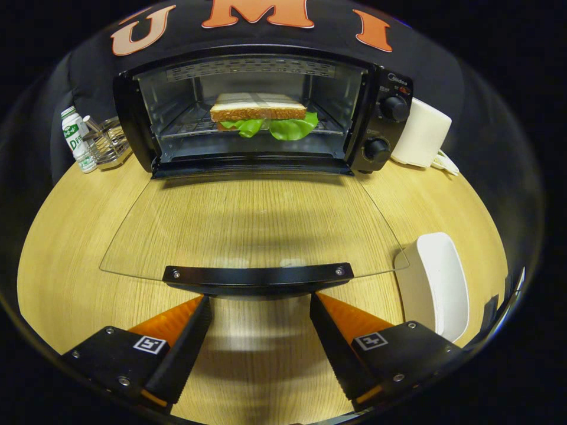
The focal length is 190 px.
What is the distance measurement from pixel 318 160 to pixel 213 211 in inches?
5.65

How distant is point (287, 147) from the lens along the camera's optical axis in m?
0.258

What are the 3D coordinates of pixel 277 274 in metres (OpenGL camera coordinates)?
(-0.003, -0.048, -0.125)

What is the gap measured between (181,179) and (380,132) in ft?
0.865

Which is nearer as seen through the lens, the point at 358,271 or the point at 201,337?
the point at 201,337

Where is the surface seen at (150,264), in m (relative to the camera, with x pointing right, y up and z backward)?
(-0.125, -0.057, -0.147)

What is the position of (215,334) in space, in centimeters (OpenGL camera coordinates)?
(-5.0, -11.1, -11.6)

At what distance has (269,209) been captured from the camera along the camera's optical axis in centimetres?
21.1

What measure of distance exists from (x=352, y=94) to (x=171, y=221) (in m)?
0.272

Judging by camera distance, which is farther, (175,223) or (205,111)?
(205,111)

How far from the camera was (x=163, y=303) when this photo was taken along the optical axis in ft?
0.411

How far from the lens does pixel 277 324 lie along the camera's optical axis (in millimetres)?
131

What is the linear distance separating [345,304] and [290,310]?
4.7cm

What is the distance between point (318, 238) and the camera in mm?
193

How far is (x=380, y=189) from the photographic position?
26.6 cm

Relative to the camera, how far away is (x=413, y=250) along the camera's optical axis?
0.509 ft

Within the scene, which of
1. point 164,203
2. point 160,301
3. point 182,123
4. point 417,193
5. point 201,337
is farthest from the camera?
point 417,193

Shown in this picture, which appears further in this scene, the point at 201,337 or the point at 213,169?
the point at 213,169

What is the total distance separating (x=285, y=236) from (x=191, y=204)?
114 millimetres

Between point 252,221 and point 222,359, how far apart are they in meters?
0.155

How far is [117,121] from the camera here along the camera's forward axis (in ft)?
0.667

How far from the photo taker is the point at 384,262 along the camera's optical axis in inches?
7.13

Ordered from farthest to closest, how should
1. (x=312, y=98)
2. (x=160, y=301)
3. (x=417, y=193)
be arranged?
(x=312, y=98)
(x=417, y=193)
(x=160, y=301)
